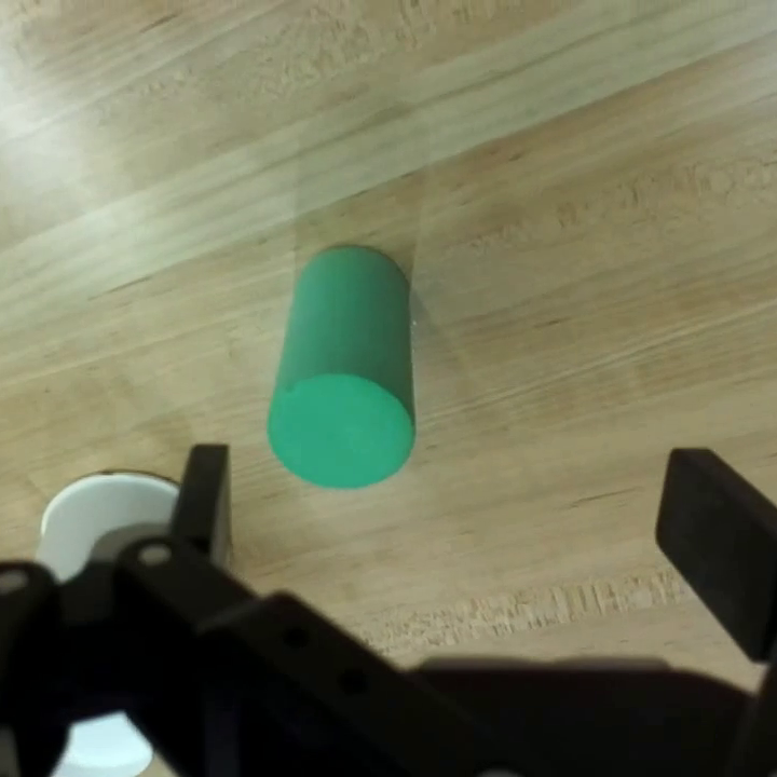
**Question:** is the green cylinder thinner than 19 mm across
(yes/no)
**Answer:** No

